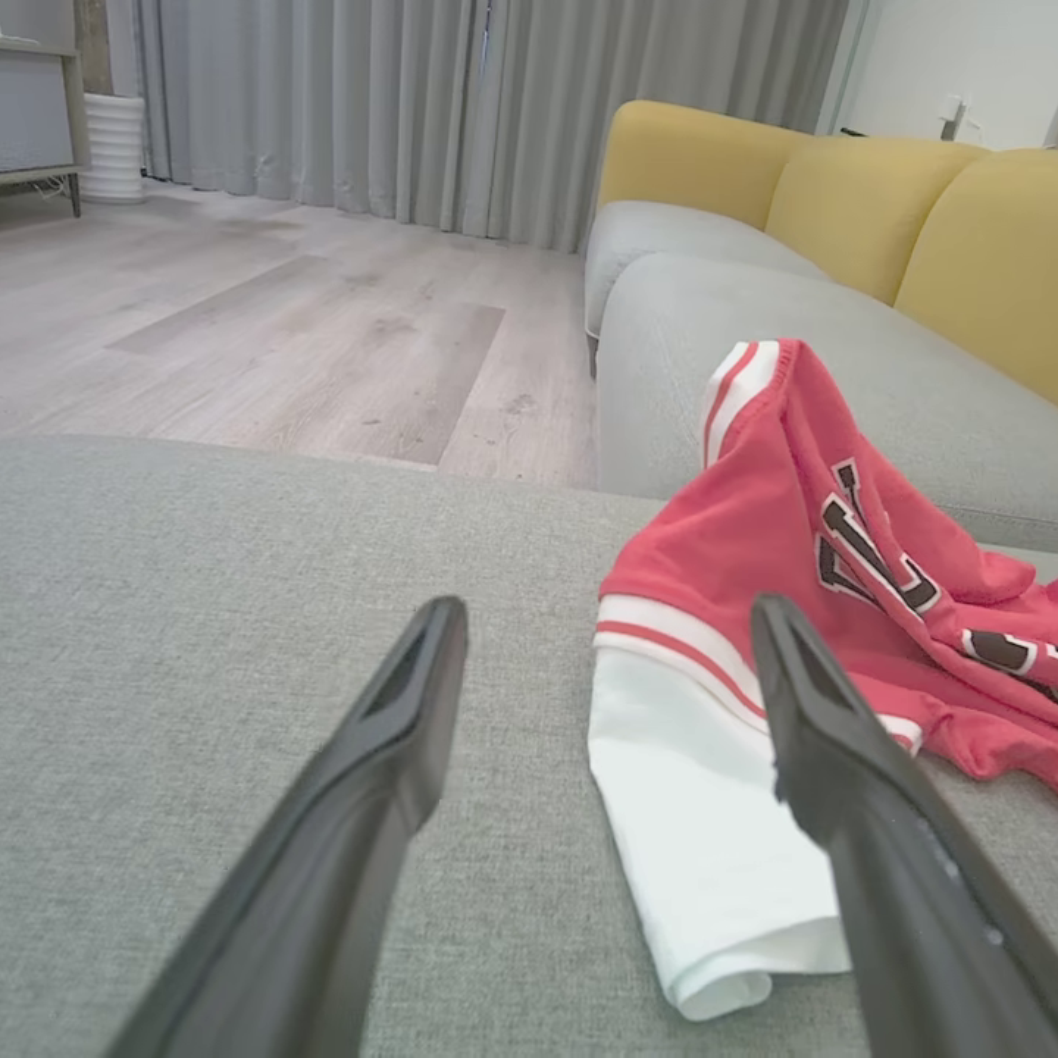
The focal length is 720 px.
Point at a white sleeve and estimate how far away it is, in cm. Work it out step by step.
Position in the image: (725, 869)
Edges: (659, 661), (768, 995)
Apparent size = sqrt((768 - 659)^2 + (995 - 661)^2) = 351 px
True size: about 8.9 cm
Distance from the camera = focal length * true size / apparent size = 720 * 8.9 / 351 = 18.3 cm
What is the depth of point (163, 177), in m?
3.158
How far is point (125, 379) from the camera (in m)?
1.290
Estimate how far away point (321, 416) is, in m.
1.303
